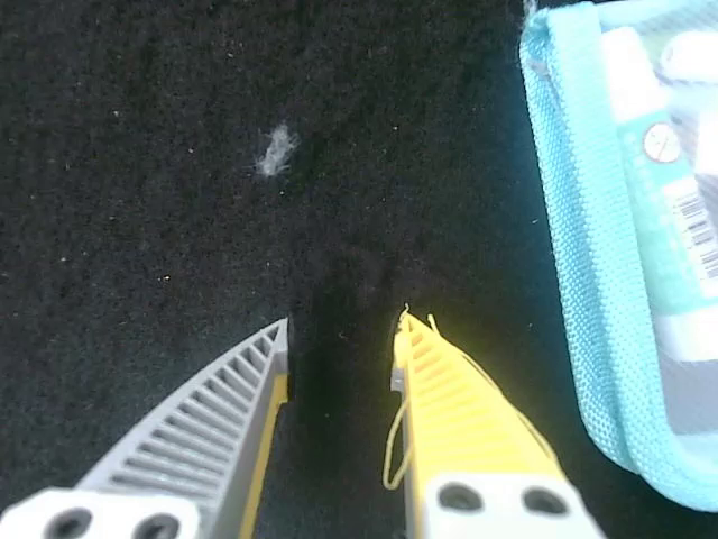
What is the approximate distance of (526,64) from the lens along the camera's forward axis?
0.476ft

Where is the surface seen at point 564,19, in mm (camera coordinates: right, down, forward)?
(55, -61, 128)

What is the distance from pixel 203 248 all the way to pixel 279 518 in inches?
3.00

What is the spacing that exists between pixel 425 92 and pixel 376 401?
8.9 cm

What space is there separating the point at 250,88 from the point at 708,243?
0.421ft

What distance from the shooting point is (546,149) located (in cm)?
14.2

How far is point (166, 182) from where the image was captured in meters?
0.147

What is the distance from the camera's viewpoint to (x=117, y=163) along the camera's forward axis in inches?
5.83

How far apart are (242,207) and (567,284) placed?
0.303 feet

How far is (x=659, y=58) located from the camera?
5.41 inches

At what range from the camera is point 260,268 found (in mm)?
144

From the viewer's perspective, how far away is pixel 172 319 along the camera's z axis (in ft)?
0.470

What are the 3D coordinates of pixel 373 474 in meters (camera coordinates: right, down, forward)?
(0.007, 0.057, 0.138)

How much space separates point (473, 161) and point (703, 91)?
0.062 meters

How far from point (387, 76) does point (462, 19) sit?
28 millimetres

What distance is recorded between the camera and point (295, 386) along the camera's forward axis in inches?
5.59

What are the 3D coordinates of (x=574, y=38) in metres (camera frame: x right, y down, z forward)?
(0.057, -0.056, 0.128)

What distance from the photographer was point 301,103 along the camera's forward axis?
149mm
